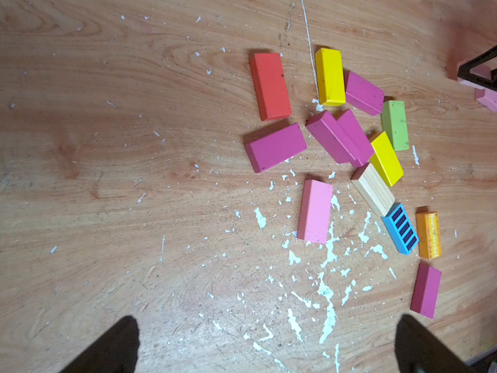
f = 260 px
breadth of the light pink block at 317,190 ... 3.2 cm.
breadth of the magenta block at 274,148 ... 2.7 cm.
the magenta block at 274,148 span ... 6.1 cm.
